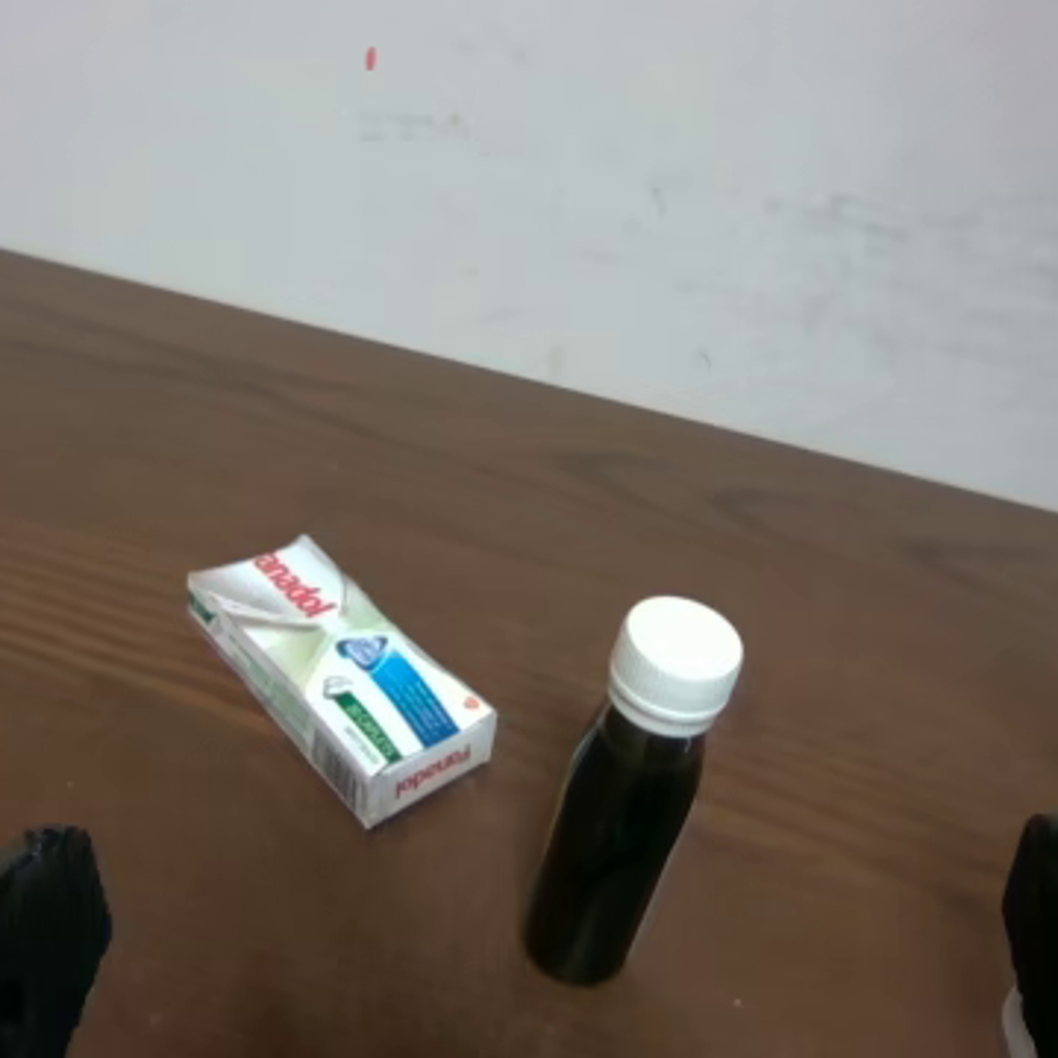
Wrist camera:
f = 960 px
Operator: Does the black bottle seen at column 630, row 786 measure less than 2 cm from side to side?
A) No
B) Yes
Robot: A
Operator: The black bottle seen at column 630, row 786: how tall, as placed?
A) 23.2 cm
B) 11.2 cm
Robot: B
